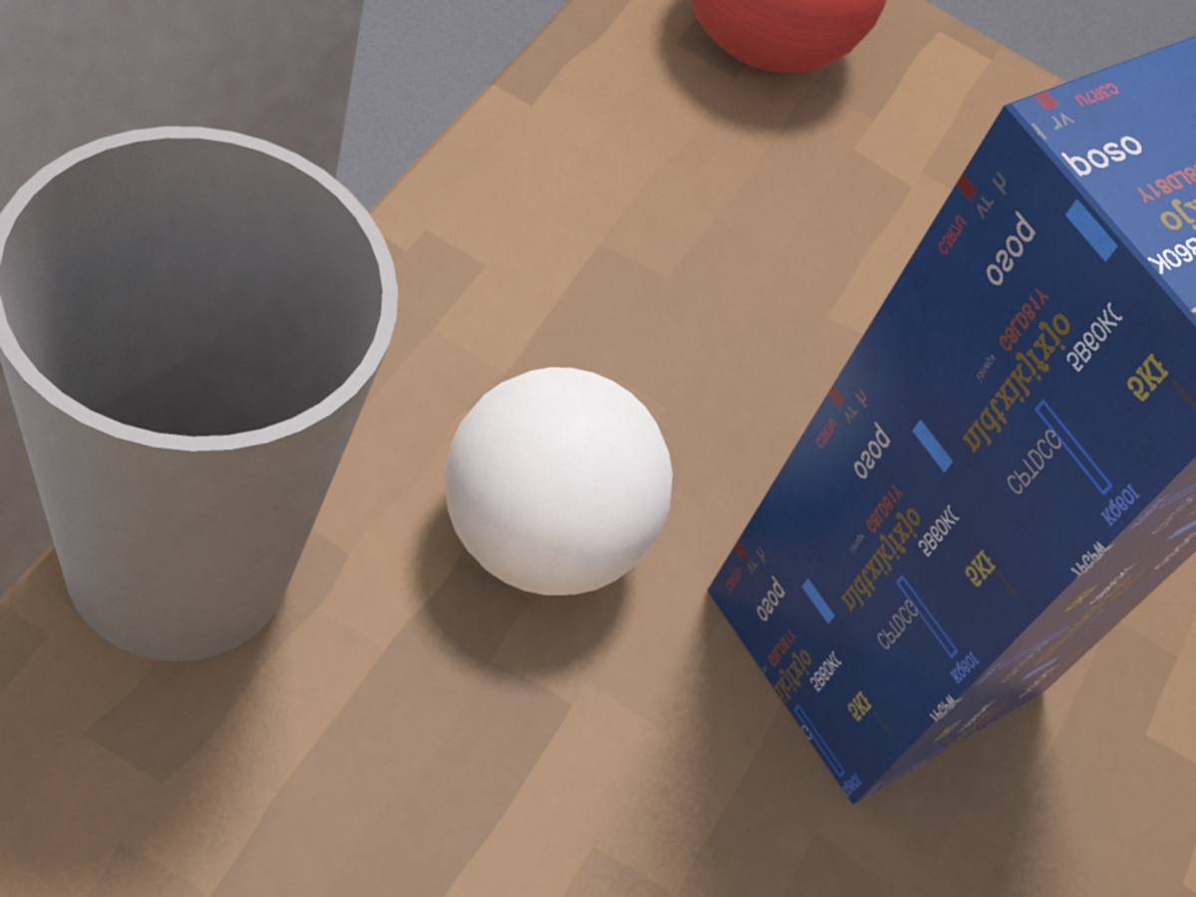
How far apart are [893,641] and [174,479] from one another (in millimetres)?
166

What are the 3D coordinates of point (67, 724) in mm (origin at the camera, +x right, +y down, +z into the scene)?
(-123, 64, 396)

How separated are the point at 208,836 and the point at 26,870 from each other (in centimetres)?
4.0

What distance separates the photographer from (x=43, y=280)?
35.0 centimetres

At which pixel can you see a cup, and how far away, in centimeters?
[187,342], 39.7 centimeters

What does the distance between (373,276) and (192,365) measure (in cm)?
7.7

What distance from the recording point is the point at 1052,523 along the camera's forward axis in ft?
1.084

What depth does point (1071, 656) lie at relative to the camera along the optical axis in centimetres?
43.1

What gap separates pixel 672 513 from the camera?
466 mm

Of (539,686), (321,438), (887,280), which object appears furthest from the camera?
(887,280)

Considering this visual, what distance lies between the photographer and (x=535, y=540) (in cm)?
40.4

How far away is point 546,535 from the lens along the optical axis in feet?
1.323

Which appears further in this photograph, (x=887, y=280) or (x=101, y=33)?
(x=101, y=33)

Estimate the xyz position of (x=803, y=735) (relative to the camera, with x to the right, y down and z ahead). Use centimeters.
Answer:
(5.3, 7.3, 43.9)

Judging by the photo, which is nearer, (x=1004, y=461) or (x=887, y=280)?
(x=1004, y=461)

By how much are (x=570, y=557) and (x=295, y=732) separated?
78 mm

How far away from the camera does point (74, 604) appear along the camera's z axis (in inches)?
16.20

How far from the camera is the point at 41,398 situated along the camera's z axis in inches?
12.23
